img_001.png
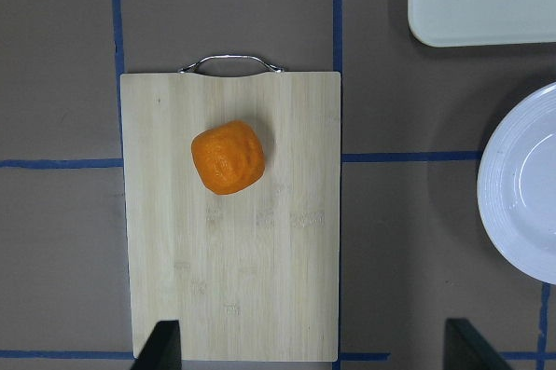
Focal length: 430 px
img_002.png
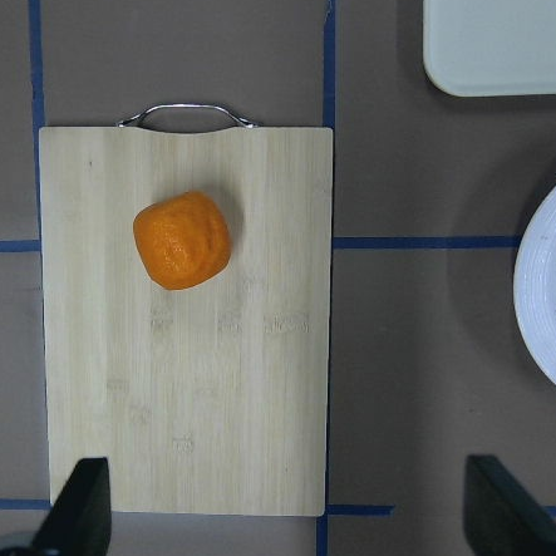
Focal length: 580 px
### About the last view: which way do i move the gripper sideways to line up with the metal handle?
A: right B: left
B

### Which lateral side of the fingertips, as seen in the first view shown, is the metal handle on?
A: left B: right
A

